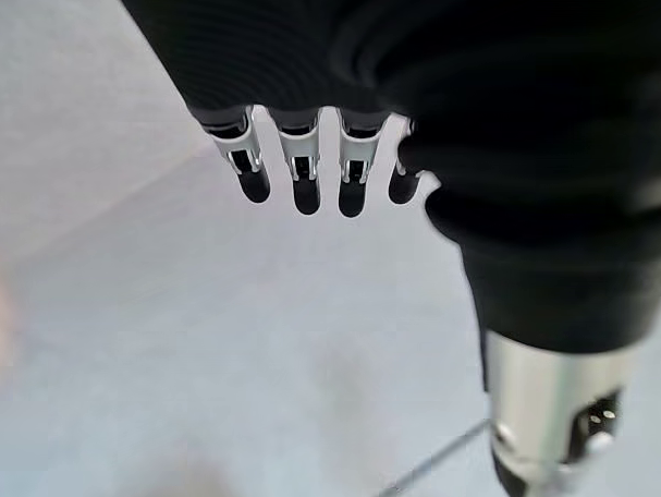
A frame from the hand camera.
Q1. Say the depth of the surface at (x=473, y=162).
1: 2.3 cm
2: 5.0 cm
A1. 2: 5.0 cm

Q2. Say the depth of the surface at (x=338, y=488).
1: 28.9 cm
2: 46.1 cm
3: 73.5 cm
A2. 2: 46.1 cm

Q3. Say the depth of the surface at (x=186, y=135).
1: 98.1 cm
2: 45.5 cm
3: 456.1 cm
4: 211.5 cm
A3. 1: 98.1 cm

Q4. Say the depth of the surface at (x=98, y=460).
1: 53.1 cm
2: 83.7 cm
3: 132.0 cm
A4. 1: 53.1 cm

Q5. Say the depth of the surface at (x=158, y=210).
1: 43.2 cm
2: 84.9 cm
3: 328.0 cm
4: 166.9 cm
A5. 2: 84.9 cm

